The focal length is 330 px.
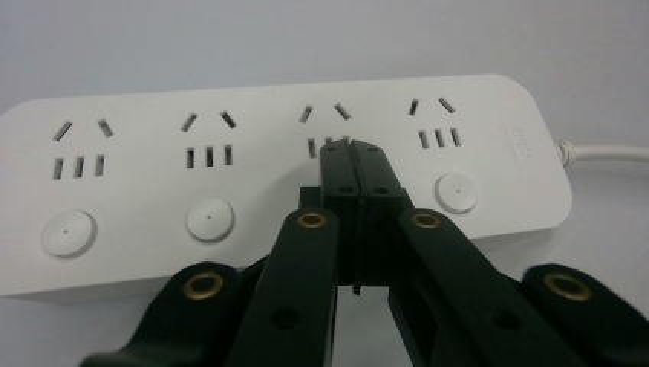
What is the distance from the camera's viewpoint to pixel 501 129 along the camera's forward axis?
0.131m

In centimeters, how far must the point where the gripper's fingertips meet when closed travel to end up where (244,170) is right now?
3.8

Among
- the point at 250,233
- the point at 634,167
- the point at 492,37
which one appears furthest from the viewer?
the point at 492,37

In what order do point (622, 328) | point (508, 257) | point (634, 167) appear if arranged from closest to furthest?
point (622, 328)
point (508, 257)
point (634, 167)

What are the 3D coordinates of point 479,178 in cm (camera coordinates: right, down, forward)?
(5.7, -0.2, 12.2)

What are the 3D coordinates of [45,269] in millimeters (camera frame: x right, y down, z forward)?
(-83, 26, 97)

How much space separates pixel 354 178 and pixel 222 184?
49 millimetres

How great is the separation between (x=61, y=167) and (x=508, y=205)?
6.15 inches

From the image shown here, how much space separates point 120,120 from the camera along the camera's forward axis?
118mm

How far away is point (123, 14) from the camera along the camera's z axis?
178 mm

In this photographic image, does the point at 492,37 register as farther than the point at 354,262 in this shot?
Yes

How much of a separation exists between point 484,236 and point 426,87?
0.205 ft

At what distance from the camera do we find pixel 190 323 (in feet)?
0.175

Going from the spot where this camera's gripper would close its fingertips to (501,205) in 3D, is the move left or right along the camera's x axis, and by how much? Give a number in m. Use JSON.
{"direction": "right", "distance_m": 0.053}

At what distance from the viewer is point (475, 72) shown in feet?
0.594

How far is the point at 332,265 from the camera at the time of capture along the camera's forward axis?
63 mm

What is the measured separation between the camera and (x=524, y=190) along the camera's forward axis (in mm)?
121

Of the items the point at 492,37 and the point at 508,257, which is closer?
the point at 508,257

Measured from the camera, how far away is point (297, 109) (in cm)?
12.6

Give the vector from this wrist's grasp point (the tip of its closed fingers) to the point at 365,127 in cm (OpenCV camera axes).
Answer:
(0.5, -2.3, 1.4)

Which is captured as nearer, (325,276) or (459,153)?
(325,276)

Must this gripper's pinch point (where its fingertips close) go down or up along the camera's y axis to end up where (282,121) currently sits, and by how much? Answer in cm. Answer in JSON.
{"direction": "up", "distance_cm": 2.5}

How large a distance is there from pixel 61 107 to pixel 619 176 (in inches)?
9.64

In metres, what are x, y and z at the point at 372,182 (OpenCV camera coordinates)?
(0.012, 0.000, 0.085)

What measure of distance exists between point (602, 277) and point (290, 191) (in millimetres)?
141

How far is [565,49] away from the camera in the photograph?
0.634 ft
